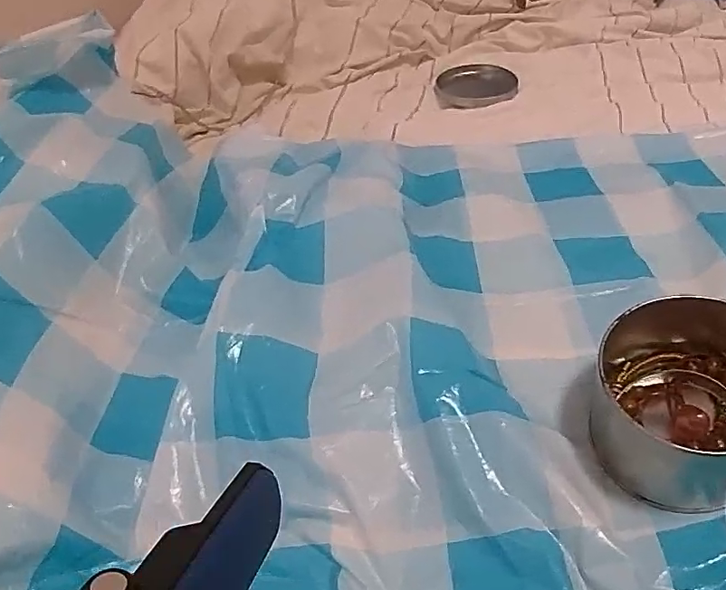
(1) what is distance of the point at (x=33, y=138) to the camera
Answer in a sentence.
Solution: The point at (x=33, y=138) appears at a camera distance of 35.8 cm.
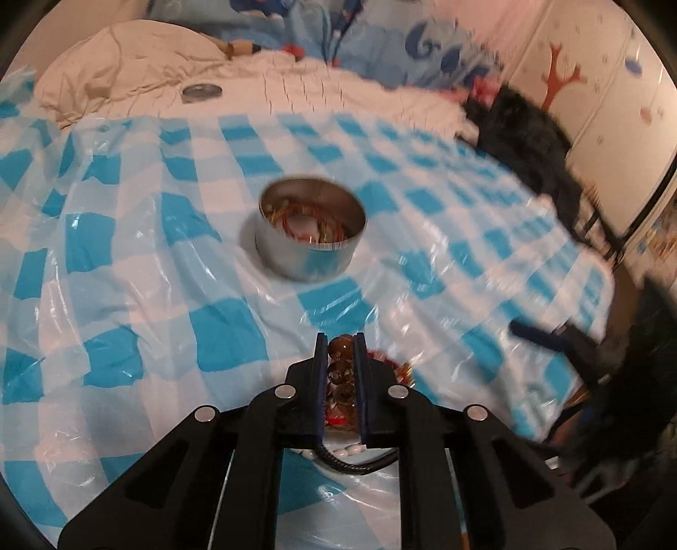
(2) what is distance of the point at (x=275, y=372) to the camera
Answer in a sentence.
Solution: The point at (x=275, y=372) appears at a camera distance of 16.7 cm.
